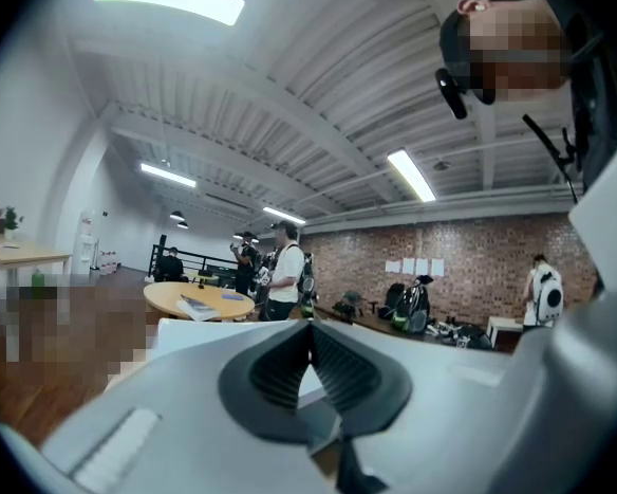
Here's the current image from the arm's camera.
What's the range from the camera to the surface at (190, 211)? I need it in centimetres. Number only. 380
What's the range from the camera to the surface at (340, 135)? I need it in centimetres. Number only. 168
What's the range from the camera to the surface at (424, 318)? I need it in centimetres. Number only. 101
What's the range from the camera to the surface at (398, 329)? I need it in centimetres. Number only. 109
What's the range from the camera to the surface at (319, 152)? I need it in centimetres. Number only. 215
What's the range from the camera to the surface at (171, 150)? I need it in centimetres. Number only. 216
